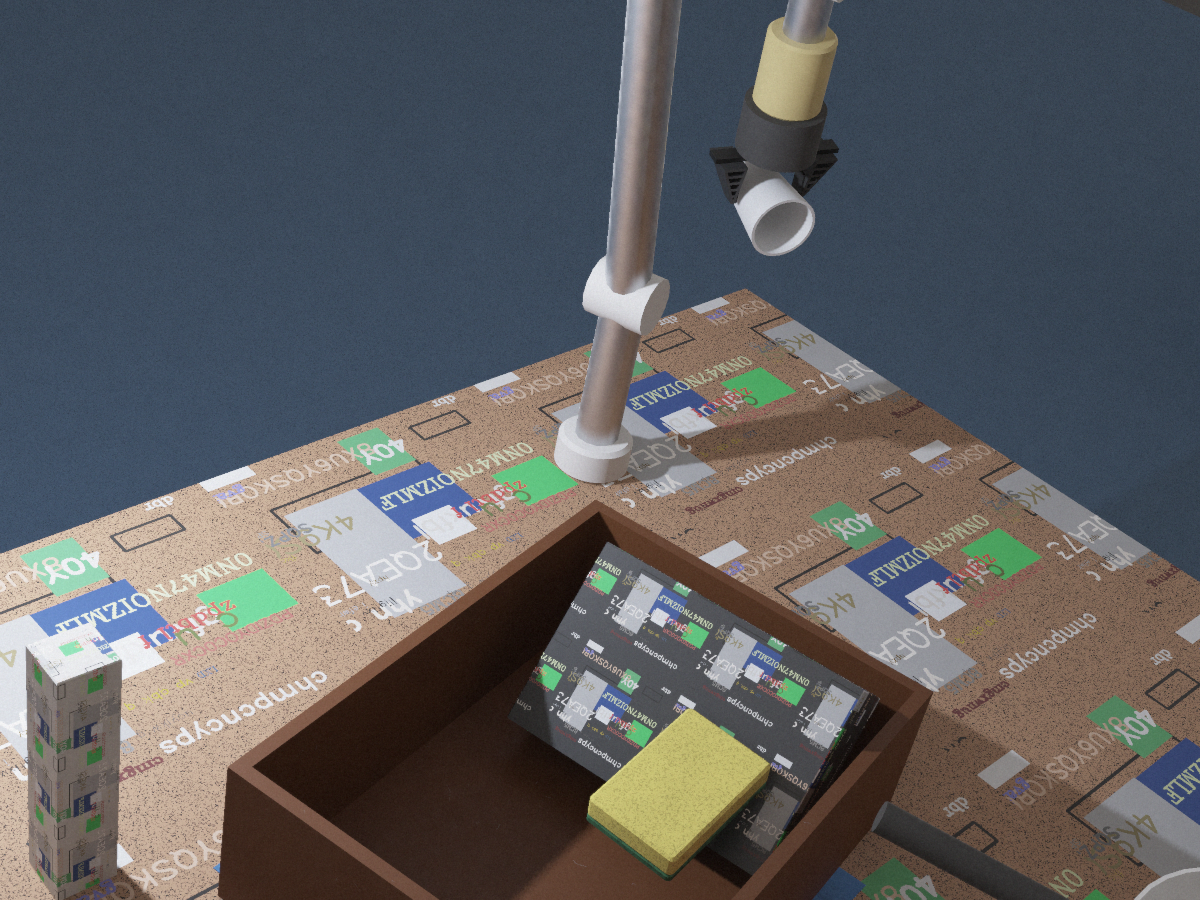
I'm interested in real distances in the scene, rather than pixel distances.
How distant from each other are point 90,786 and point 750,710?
438mm

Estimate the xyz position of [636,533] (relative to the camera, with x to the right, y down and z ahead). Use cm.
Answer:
(2.8, 6.4, 133.4)

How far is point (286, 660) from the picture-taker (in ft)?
4.35

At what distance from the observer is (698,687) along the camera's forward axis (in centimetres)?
121.4

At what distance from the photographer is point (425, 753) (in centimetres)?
126.8

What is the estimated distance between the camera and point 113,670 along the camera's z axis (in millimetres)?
1027

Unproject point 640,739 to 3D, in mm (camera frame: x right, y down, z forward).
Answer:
(28, 203, 1220)

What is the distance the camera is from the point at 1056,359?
11.386 ft

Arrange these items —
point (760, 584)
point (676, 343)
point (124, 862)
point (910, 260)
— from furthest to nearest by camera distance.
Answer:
point (910, 260), point (676, 343), point (760, 584), point (124, 862)

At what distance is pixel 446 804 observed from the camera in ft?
4.04

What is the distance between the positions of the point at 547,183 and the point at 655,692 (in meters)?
2.59

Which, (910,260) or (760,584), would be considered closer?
(760,584)

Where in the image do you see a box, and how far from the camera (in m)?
[700,663], 1.218 m

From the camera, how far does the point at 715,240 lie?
3.63 meters

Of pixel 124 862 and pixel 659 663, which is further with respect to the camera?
pixel 659 663

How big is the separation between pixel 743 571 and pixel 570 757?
337 mm

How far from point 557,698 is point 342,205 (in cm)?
236.7

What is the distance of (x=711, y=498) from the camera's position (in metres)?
1.60
